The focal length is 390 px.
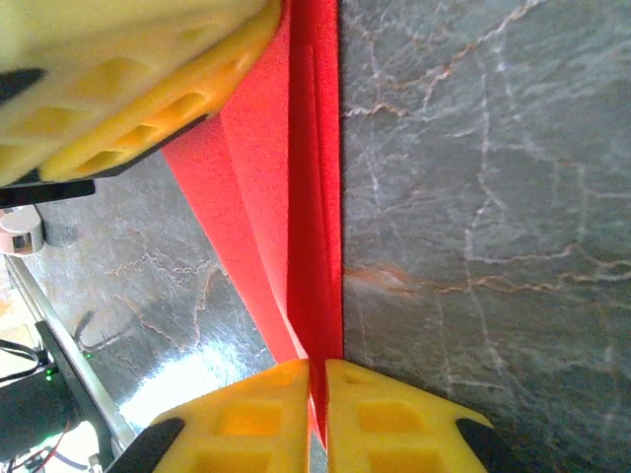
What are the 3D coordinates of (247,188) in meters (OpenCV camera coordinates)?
(-0.018, -0.011, 0.096)

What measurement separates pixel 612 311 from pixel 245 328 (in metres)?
0.094

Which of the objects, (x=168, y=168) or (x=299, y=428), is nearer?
(x=299, y=428)

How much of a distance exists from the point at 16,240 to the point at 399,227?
33.6cm

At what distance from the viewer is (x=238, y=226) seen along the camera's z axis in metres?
0.106

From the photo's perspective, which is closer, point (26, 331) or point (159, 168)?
point (159, 168)

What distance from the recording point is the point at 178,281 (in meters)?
0.145

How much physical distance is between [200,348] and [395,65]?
0.402ft

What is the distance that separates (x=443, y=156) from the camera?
62 millimetres

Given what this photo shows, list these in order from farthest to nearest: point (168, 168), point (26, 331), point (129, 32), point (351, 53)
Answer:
1. point (26, 331)
2. point (168, 168)
3. point (351, 53)
4. point (129, 32)

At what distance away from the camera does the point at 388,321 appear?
0.254 ft

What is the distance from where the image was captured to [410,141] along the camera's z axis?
0.066 metres

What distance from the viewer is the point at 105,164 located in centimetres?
9.0

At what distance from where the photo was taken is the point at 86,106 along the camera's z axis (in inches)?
2.36

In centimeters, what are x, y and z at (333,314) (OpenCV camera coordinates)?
(0.3, 1.8, 8.6)

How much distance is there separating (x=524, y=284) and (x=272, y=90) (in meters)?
0.059

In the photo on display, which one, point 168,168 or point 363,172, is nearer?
point 363,172

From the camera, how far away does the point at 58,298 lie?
333mm

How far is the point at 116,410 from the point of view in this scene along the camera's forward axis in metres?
0.272

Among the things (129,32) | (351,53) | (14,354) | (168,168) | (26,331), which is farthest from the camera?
(26,331)

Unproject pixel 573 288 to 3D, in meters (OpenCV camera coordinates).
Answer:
(0.035, 0.008, 0.053)

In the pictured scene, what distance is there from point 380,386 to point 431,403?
1.0cm

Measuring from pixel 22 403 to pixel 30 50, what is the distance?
1.343ft
